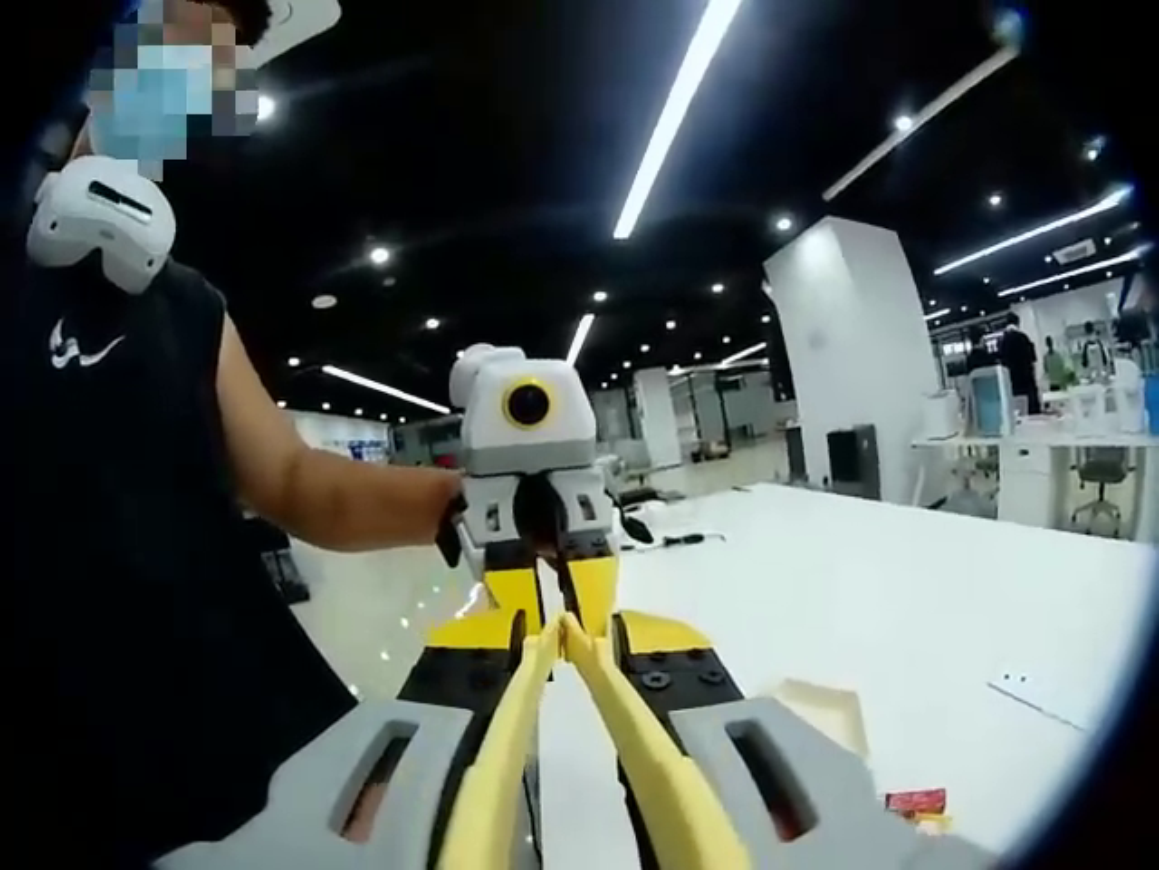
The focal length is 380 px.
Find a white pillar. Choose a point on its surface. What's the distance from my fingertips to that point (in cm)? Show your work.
Where the fingertips would meet: at (603, 601), depth ≈ 12.8 cm
White pillar: at (654, 397), depth ≈ 548.8 cm
Forward = object depth - fingertip depth = 548.8 - 12.8 = 536.0 cm
Right of the fingertips ≈ 119.6 cm
Down from the fingertips ≈ -74.2 cm
Total distance = √(forward² + right² + down²) = √(536.0² + 119.6² + (-74.2)²) = 554.2 cm
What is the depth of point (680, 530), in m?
1.330
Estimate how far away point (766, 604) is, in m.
0.664
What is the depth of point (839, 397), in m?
2.525
